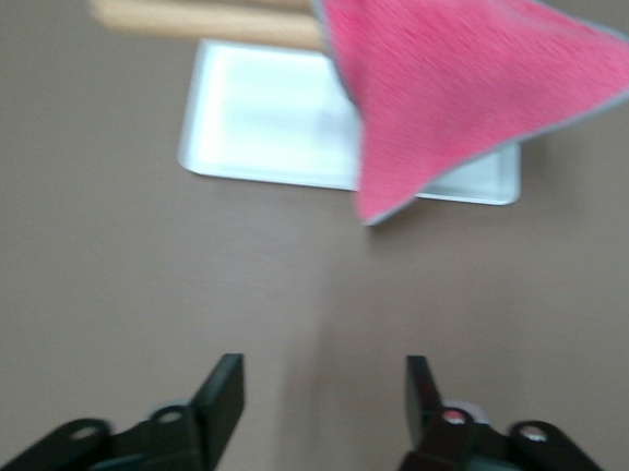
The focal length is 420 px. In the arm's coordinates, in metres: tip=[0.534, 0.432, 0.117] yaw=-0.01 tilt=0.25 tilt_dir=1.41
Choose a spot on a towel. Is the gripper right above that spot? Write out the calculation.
Towel: pixel (458, 68)
Spot straight below the gripper: (330, 335)
Offset right in the image ≈ 0.061 m
Offset up in the image ≈ 0.127 m
Image right, in the arm's axes = (cos(yaw), sin(yaw)) = (cos(-0.01), sin(-0.01)) = (1.000, -0.010)
Image up, in the arm's axes = (-sin(yaw), cos(yaw)) = (0.010, 1.000)
Move = offset right × image right + offset up × image up = 0.061 × (1.000, -0.010) + 0.127 × (0.010, 1.000) = (0.062, 0.126) m
Target = tip + move = (0.534, 0.432) + (0.062, 0.126) = (0.596, 0.558) m
Distance to move = √(0.062² + 0.126²) = 0.140 m
Lined up (within 0.02 m)? 0.140 ≥ 0.02, so no
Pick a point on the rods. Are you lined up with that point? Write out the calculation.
Rods: pixel (208, 13)
Spot straight below the gripper: (330, 335)
Offset right in the image ≈ -0.047 m
Offset up in the image ≈ 0.150 m
Image right, in the arm's axes = (cos(yaw), sin(yaw)) = (cos(-0.01), sin(-0.01)) = (1.000, -0.010)
Image up, in the arm's axes = (-sin(yaw), cos(yaw)) = (0.010, 1.000)
Move = offset right × image right + offset up × image up = -0.047 × (1.000, -0.010) + 0.150 × (0.010, 1.000) = (-0.045, 0.150) m
Target = tip + move = (0.534, 0.432) + (-0.045, 0.150) = (0.489, 0.582) m
Distance to move = √((-0.045)² + 0.150²) = 0.157 m
Lined up (within 0.02 m)? 0.157 ≥ 0.02, so no
